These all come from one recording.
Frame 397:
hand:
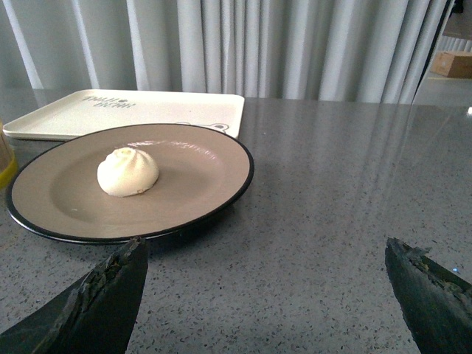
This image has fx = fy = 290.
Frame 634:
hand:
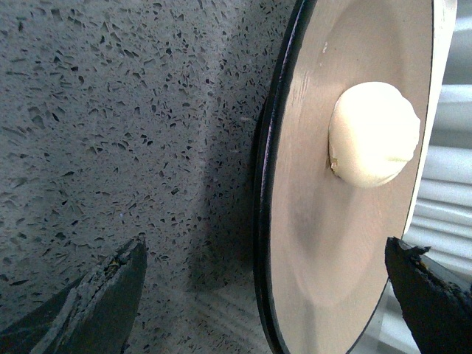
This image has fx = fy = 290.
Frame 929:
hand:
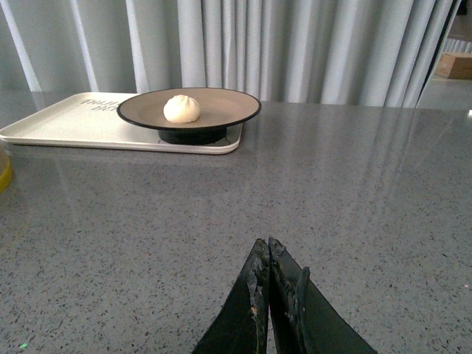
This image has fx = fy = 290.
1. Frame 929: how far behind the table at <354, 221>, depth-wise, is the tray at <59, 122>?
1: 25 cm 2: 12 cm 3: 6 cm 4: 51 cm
1
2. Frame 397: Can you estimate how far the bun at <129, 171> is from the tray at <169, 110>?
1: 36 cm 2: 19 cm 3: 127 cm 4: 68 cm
1
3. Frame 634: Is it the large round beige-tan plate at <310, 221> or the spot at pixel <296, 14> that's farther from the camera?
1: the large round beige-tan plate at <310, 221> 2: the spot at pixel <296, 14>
1
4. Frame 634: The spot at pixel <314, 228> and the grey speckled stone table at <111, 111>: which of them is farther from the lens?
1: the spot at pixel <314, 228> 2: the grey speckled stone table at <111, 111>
1
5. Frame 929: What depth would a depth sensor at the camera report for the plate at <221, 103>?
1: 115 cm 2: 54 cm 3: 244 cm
2
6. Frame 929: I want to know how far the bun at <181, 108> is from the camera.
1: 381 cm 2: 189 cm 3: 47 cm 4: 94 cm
3
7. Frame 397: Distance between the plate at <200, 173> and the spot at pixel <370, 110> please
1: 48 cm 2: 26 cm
1
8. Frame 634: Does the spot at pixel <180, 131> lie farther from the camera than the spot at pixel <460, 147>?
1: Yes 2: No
2
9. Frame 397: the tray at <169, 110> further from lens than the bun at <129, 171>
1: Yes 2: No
1
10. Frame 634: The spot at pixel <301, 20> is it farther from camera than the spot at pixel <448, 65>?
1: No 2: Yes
1
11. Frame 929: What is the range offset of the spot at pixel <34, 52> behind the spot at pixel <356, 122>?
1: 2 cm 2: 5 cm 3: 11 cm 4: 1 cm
3
